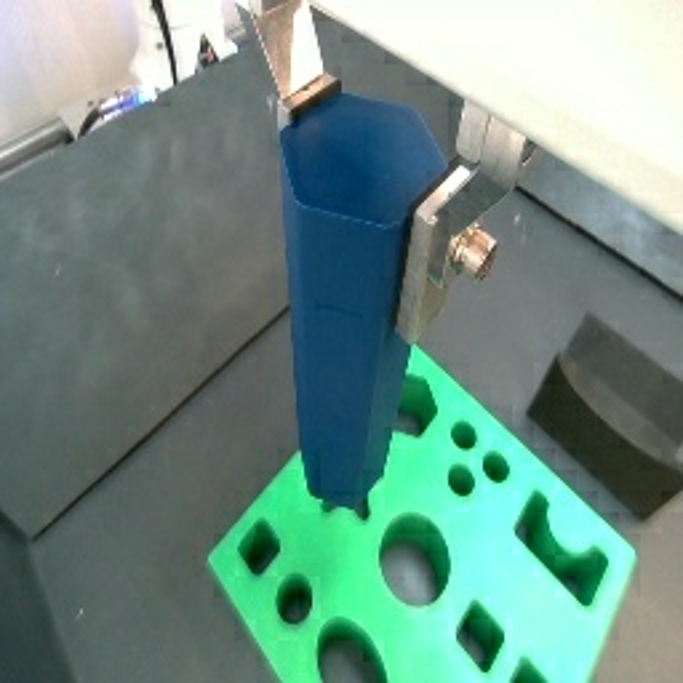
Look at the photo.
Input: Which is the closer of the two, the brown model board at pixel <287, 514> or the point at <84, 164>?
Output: I can't spot any brown model board.
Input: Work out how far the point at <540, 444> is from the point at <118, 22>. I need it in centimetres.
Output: 82.7cm
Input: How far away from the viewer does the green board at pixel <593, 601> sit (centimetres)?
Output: 29.0cm
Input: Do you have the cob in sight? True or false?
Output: false
